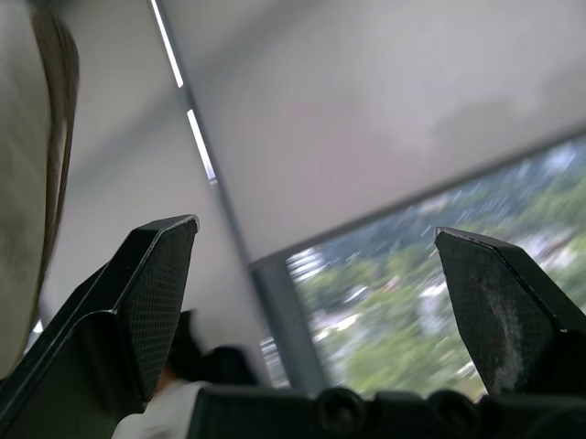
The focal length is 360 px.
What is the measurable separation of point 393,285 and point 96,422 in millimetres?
863

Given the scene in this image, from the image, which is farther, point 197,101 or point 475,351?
point 197,101

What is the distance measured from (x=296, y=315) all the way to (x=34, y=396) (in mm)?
964

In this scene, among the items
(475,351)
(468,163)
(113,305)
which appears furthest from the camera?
(468,163)

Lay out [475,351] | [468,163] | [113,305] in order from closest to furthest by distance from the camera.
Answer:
1. [113,305]
2. [475,351]
3. [468,163]

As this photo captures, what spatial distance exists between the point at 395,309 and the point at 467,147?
0.41 meters

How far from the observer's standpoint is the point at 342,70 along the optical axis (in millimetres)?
847

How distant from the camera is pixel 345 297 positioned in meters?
0.92

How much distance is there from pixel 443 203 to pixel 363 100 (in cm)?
30.0

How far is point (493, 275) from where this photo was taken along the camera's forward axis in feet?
0.26

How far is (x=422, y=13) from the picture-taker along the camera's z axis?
77.3cm

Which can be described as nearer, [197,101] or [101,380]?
[101,380]

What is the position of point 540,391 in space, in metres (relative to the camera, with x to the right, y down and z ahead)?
(0.046, 0.032, 0.066)

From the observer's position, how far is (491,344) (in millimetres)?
79

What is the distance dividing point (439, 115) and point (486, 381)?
79.4 cm

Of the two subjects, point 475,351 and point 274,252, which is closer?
point 475,351

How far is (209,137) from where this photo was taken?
40.87 inches

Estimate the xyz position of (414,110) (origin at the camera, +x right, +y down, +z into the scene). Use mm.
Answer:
(267, -246, 796)

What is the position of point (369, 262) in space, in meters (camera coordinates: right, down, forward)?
(0.185, 0.105, 0.888)

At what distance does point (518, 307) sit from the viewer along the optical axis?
2.76 inches

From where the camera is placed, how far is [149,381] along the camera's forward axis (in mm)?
72

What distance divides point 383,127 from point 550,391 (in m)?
0.81

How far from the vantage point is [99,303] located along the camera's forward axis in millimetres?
62
